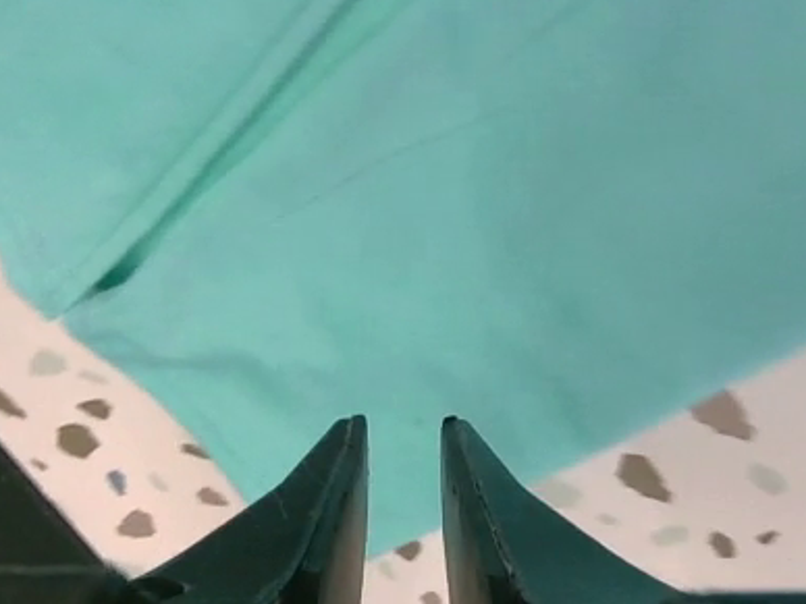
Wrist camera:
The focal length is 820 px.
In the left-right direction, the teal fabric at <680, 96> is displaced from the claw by 57 millimeters right.
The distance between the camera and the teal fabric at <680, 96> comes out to 167 millimeters.
